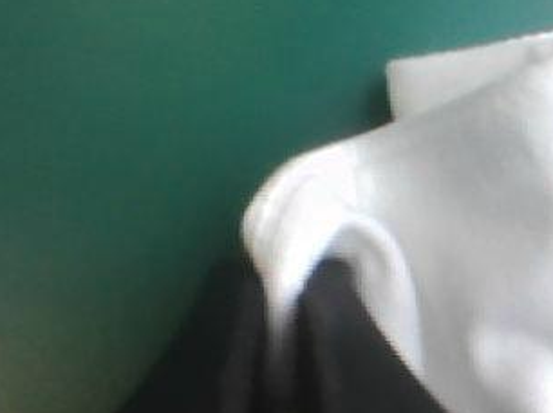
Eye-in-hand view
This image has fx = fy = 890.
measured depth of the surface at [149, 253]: 13.9 cm.
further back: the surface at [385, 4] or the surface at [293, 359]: The surface at [385, 4].
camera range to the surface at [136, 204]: 14.0 cm.
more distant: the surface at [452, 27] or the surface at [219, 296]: The surface at [452, 27].
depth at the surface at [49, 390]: 13.8 cm.
